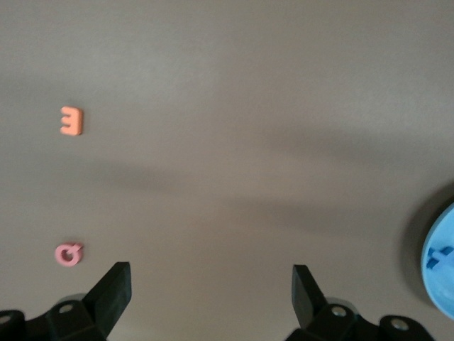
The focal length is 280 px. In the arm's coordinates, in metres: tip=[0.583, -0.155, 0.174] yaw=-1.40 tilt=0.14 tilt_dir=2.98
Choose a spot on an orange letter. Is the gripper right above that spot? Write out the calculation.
Orange letter: pixel (72, 120)
Spot straight below the gripper: (227, 192)
Offset right in the picture ≈ -0.182 m
Offset up in the picture ≈ 0.091 m
Picture right, in the arm's axes = (cos(yaw), sin(yaw)) = (cos(-1.40), sin(-1.40)) = (0.170, -0.985)
Picture up, in the arm's axes = (-sin(yaw), cos(yaw)) = (0.985, 0.170)
Move = offset right * picture right + offset up * picture up = -0.182 * (0.170, -0.985) + 0.091 * (0.985, 0.170) = (0.059, 0.195) m
Target = tip + move = (0.583, -0.155) + (0.059, 0.195) = (0.642, 0.040) m
Length of the move = sqrt(0.059^2 + 0.195^2) = 0.204 m
Lined up (within 0.02 m)? 0.204 >= 0.02, so no
